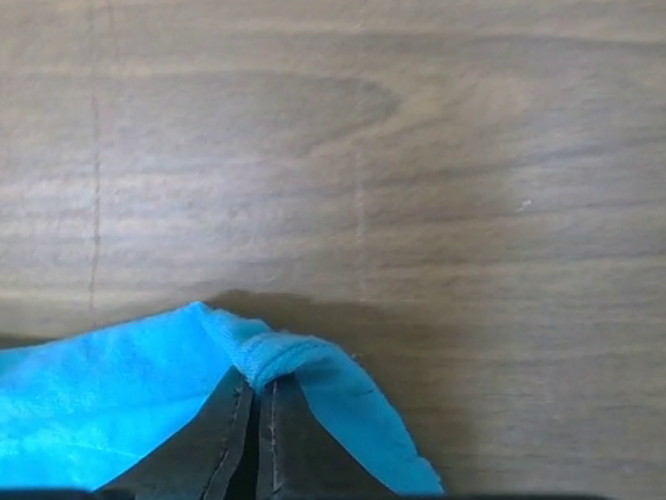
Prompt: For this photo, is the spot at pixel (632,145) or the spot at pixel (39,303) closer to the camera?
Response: the spot at pixel (632,145)

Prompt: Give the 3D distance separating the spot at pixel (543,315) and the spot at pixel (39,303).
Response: 13.2 centimetres

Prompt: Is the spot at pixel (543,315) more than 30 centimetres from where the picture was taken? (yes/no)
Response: no

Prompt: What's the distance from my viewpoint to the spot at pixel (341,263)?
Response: 15.9 centimetres

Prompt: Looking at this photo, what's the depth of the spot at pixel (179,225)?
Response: 16.4 centimetres

